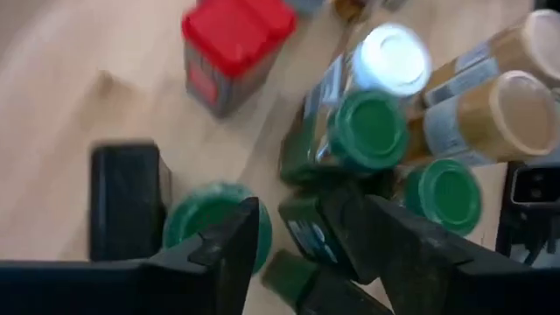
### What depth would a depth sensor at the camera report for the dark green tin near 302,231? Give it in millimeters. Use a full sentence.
The scene depth at the dark green tin near 302,231 is 202 mm.

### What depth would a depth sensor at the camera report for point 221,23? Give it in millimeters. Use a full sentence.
The scene depth at point 221,23 is 163 mm.

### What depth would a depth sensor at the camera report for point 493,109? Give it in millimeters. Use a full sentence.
The scene depth at point 493,109 is 176 mm.

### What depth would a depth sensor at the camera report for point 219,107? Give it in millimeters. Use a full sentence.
The scene depth at point 219,107 is 214 mm.

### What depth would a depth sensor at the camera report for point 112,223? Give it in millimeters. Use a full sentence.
The scene depth at point 112,223 is 128 mm.

